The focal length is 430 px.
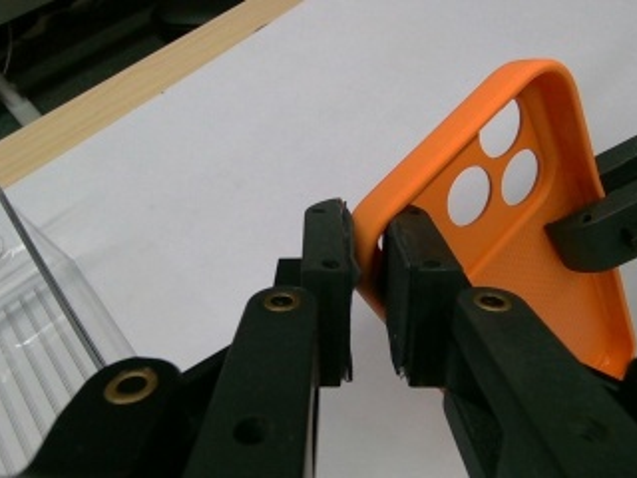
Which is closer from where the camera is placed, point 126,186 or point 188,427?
point 188,427

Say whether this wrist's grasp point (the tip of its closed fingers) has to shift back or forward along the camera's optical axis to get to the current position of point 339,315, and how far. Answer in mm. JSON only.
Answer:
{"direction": "back", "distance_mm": 29}

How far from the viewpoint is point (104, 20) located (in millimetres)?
1754

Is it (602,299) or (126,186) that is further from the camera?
(126,186)

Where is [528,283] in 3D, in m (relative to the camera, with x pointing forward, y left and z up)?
(0.166, -0.083, -0.018)

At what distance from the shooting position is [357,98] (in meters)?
0.36

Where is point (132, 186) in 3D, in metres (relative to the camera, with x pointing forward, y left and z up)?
(0.327, 0.139, 0.039)

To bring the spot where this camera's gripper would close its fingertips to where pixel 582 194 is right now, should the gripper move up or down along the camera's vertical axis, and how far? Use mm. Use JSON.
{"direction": "up", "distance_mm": 23}

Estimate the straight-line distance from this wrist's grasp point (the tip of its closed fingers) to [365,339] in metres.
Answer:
0.14

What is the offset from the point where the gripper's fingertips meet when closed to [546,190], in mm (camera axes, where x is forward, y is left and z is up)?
(44, -69, 24)

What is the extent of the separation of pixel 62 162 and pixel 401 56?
0.979 ft

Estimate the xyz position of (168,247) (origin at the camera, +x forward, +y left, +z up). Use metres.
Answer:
(0.290, 0.100, -0.006)

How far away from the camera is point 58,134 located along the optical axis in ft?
1.31

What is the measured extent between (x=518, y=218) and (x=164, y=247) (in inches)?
8.72

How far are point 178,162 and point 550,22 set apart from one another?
0.36 meters

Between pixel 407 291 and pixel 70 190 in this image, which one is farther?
pixel 70 190

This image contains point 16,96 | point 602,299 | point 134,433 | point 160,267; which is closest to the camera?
point 134,433

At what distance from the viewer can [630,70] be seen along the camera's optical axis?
13.47 inches

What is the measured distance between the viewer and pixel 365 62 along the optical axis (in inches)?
15.08

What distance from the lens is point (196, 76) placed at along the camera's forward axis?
0.40 meters

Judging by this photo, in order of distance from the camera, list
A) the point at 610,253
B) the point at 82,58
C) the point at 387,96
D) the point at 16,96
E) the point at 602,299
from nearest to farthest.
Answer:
the point at 610,253 < the point at 602,299 < the point at 387,96 < the point at 16,96 < the point at 82,58

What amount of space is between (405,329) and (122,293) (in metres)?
0.23

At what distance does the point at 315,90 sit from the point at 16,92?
1.58 m

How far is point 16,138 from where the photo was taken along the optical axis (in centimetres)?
40.4

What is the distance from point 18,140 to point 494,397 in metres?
0.47

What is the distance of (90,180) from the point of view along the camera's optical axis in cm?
33.5

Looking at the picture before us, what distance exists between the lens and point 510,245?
15.8cm
